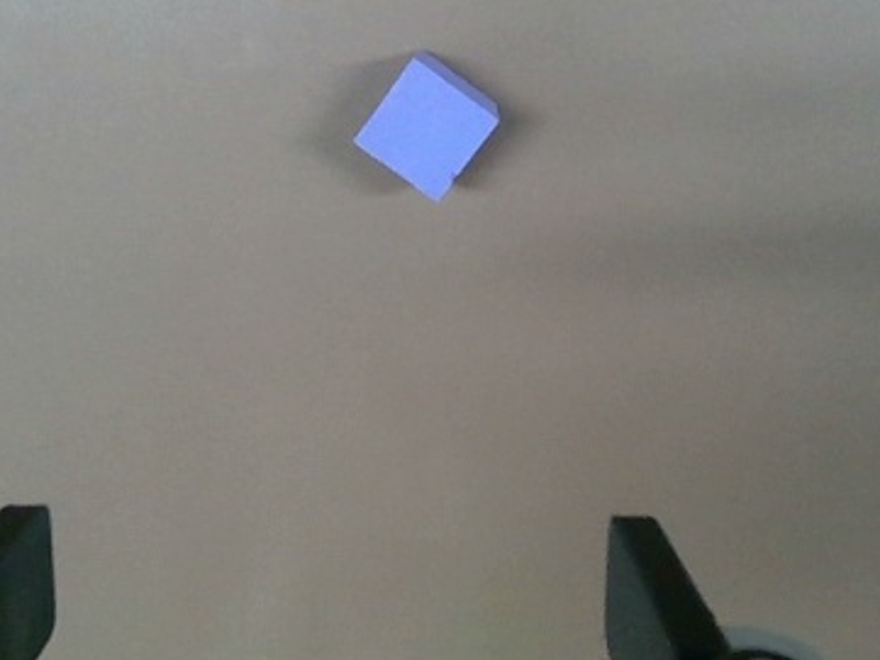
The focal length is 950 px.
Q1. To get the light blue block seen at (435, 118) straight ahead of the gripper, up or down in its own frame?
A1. Up

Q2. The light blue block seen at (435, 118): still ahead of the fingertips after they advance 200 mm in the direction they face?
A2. Yes

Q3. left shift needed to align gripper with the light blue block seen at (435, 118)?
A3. No

